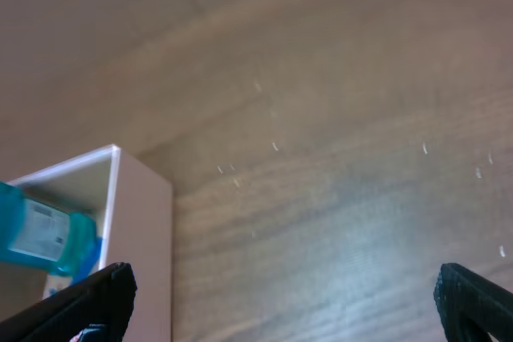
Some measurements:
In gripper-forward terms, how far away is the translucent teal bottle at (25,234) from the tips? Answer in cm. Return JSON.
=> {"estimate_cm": 19.5}
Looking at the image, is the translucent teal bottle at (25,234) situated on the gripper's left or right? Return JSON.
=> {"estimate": "left"}
